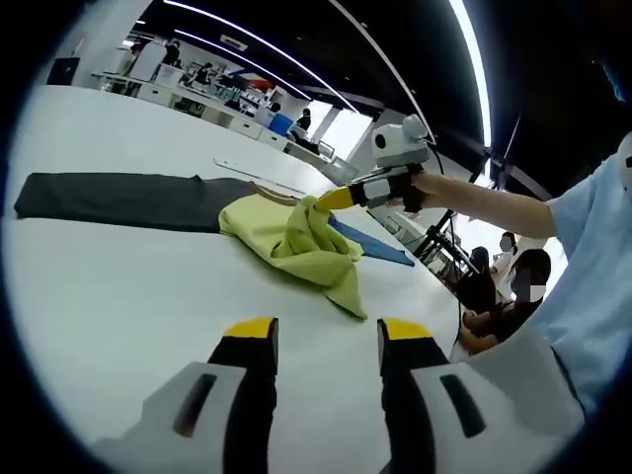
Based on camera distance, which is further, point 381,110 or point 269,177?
point 381,110

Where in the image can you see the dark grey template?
[118, 197]

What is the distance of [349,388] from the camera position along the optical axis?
5.94 inches

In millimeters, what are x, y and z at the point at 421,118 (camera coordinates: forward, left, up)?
(3575, -1993, 2352)

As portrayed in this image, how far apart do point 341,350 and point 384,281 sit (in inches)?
9.50

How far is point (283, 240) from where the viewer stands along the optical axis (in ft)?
0.92

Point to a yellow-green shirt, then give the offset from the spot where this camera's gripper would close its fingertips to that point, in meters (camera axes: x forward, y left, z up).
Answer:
(296, 242), offset (0.141, 0.035, 0.036)

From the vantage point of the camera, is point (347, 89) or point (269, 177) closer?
point (269, 177)

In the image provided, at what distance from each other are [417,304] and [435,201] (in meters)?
0.23

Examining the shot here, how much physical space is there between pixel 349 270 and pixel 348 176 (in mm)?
2860

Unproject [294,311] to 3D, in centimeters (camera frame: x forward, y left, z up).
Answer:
(20.6, 3.3, -8.4)

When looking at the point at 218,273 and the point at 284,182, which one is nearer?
the point at 218,273

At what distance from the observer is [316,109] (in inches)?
217.10

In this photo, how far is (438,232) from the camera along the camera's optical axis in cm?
94.6

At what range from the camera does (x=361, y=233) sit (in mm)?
604

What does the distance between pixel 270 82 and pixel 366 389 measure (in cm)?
723.0

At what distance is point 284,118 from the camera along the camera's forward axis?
2.38m

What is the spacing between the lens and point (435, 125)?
140.81 inches

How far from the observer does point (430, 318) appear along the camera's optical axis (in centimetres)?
37.3

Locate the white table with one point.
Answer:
(118, 296)
